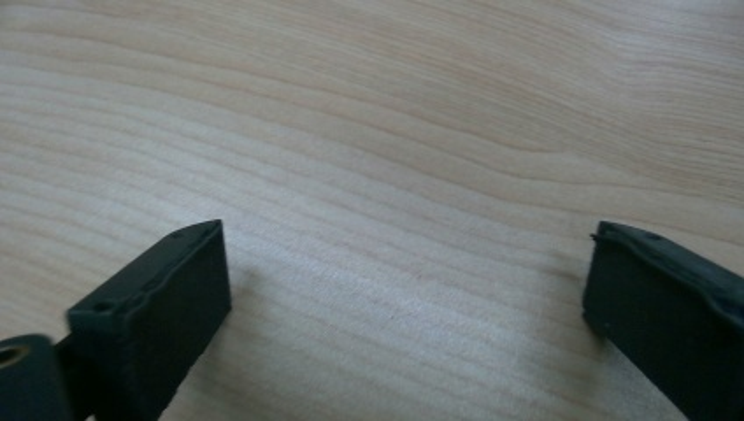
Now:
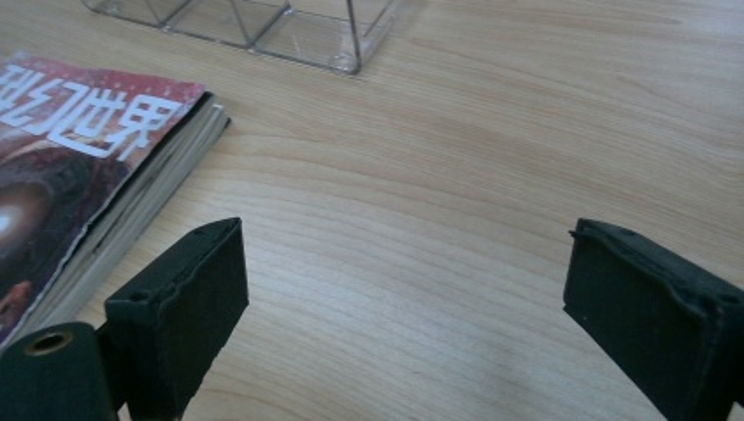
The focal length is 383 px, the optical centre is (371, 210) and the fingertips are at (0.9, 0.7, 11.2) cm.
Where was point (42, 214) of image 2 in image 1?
out of view
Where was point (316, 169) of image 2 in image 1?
[107, 50]
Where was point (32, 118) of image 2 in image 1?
out of view
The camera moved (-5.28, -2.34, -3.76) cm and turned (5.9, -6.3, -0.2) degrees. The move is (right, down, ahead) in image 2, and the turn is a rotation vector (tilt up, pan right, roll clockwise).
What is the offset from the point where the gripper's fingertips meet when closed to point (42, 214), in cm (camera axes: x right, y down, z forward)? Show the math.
Match in image 1: out of view, so can't triangulate
Depth by eye ≈ 17.7 cm
Right of the camera ≈ -15.4 cm
Down from the camera ≈ 0.2 cm
Offset = (right, down, depth) - fingertips = (-15.4, 0.2, 17.7) - (0.9, 0.7, 11.2) = (-16.3, -0.5, 6.5) cm
Is that point where the fingertips would close? no
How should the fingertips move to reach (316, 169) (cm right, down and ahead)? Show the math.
Match in image 1: (107, 50)
Lens distortion: small
Corrected for the turn = (107, 50) rotated by (-5.9, 6.3, 0.2) degrees = (173, 102)
Disparity in x = 173 - 316 = -143 px
Pixels from centre = 173 - 371 = -198 px
Depth = (focal length * move right - pixels from centre * move ahead) / disparity = (383 * (-5.28) - (-198) * (-3.76)) / (-143) = (-2022.24 - 744.48) / (-143) = -2766.72 / (-143) = 19.3 cm
Right of the camera = (x - centre x) * depth / focal length = (316 - 371) * 19.3 / 383 = -2.8 cm
Down from the camera = (y - centre y) * depth / focal length = (169 - 210) * 19.3 / 383 = -2.1 cm
Offset = (right, down, depth) - fingertips = (-2.8, -2.1, 19.3) - (0.9, 0.7, 11.2) = (-3.7, -2.8, 8.1) cm
Is that point where the fingertips would close? no
